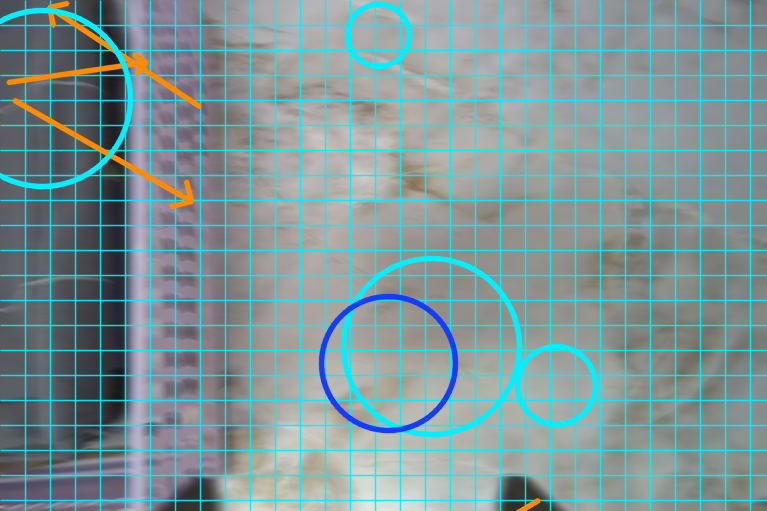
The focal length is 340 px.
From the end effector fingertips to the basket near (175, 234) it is 16.5 cm.
